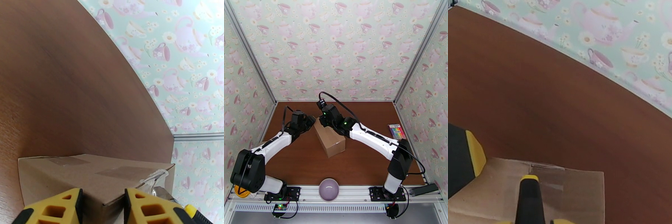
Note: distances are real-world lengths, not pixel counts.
**What's the spatial distance between the spot at pixel (x=640, y=222) and the spot at pixel (x=535, y=123)? A rough figure will do.**
25 centimetres

**Is the spot at pixel (x=547, y=124) more in the foreground than the spot at pixel (x=640, y=222)? Write 1 for yes and 0 for no.**
0

**How far off is the spot at pixel (x=570, y=149) from the spot at pixel (x=547, y=124)? A rough figure will do.**
6 centimetres

**Which is the far one, the spot at pixel (x=567, y=70) or the spot at pixel (x=535, y=123)?**
the spot at pixel (x=567, y=70)

**distance from camera to the spot at pixel (x=581, y=115)? A rough figure will do.**
44 centimetres

**If I'm looking through this camera, how far away is the spot at pixel (x=666, y=213)? A rough figure will do.**
36 centimetres

**Distance of the spot at pixel (x=570, y=149) from the lens? A rough figure will do.**
40 centimetres

